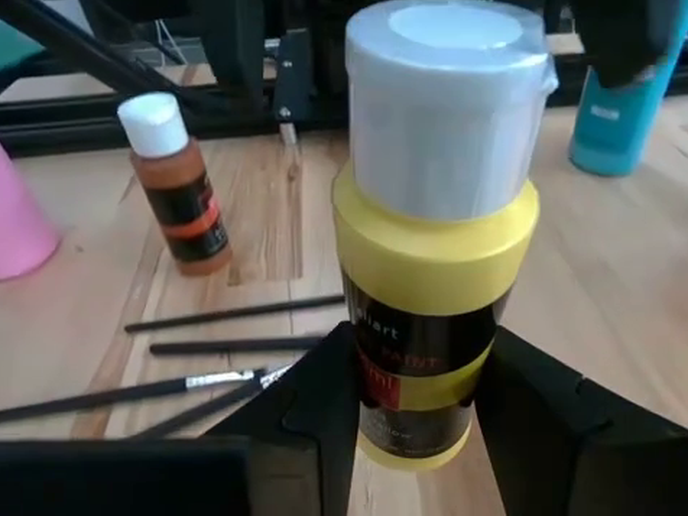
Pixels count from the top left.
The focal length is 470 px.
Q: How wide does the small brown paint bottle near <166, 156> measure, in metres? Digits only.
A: 0.031
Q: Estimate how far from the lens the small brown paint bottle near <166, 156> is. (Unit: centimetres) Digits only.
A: 22.9
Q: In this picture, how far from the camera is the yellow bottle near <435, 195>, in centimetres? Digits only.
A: 6.2
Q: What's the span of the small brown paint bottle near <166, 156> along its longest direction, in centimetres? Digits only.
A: 10.1
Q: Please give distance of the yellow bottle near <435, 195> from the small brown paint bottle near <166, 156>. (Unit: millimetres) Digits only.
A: 205
